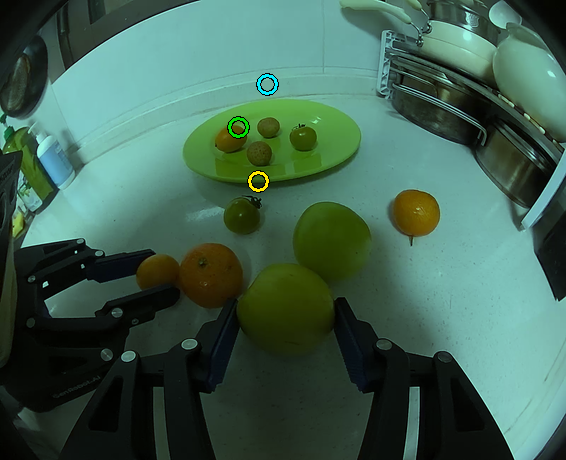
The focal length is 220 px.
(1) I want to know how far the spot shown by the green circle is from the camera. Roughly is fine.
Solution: 223 mm
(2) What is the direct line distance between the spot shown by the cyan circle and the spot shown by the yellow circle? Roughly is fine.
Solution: 296 mm
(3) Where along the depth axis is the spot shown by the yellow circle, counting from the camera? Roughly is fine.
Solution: 185 mm
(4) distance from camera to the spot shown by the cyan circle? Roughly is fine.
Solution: 340 mm
